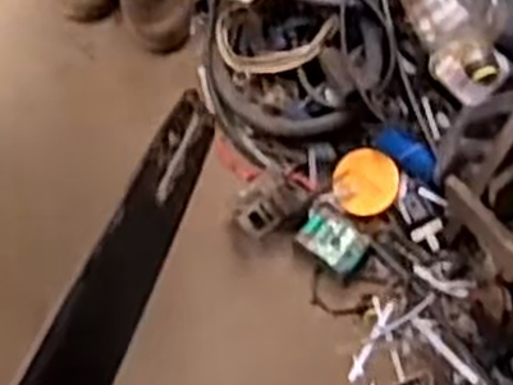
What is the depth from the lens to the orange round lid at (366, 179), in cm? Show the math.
Edge pixels: (367, 147), (367, 220)
Actual size across the line of sight ~ 11.1 cm
Size in pixels = 220 - 147 = 73 px
Focal length ~ 1020 px
Depth = focal length * actual size / size in pixels = 1020 * 11.1 / 73 = 155.1 cm
